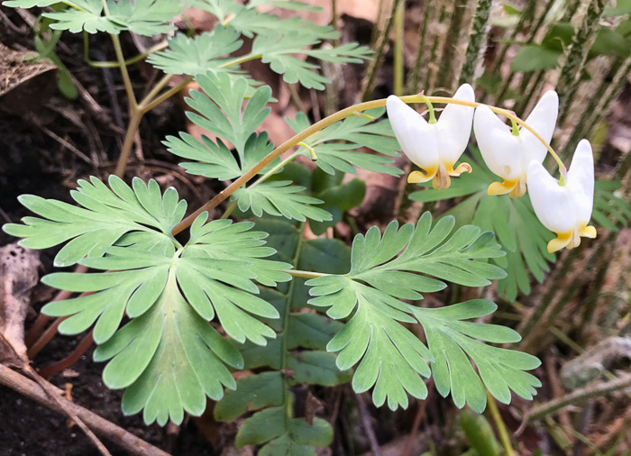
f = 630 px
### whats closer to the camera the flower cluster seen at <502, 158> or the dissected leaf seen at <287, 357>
flower cluster

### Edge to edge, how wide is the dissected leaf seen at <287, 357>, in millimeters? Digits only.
30

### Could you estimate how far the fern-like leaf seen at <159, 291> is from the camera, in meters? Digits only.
0.127

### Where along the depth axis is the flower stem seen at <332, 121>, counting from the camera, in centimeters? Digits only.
14.7

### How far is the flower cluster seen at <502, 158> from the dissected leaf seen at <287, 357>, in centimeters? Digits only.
7.8

